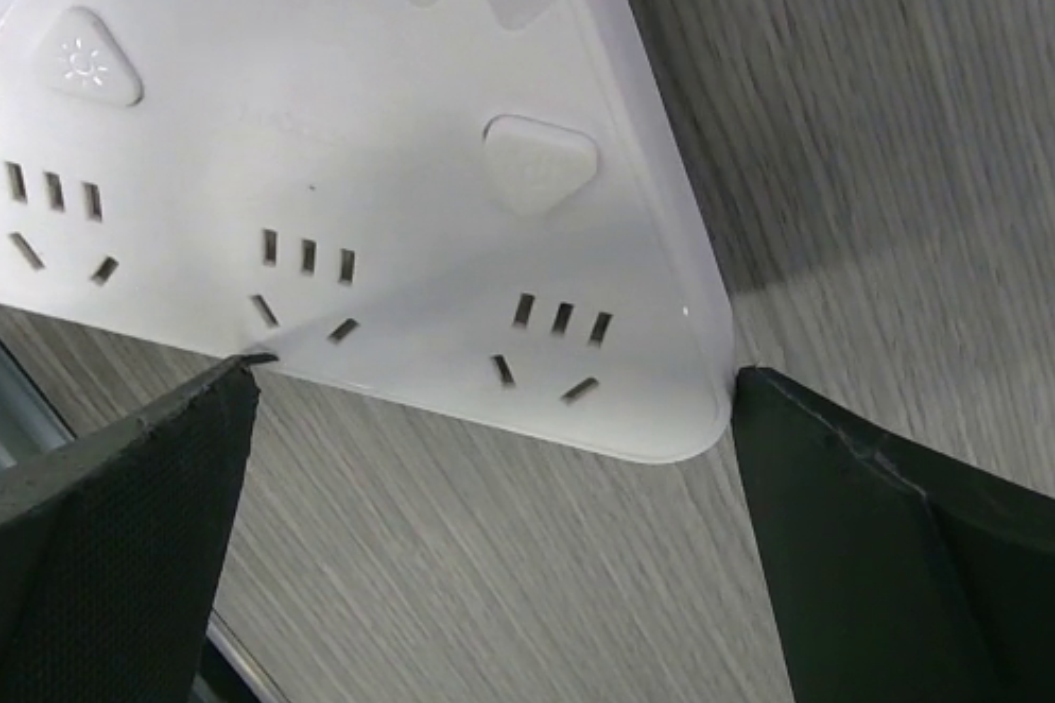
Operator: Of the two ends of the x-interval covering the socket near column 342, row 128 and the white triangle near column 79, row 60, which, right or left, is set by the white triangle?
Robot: left
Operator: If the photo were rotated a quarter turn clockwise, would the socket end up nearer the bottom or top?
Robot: top
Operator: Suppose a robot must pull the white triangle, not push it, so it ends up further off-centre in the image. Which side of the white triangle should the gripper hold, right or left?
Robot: left
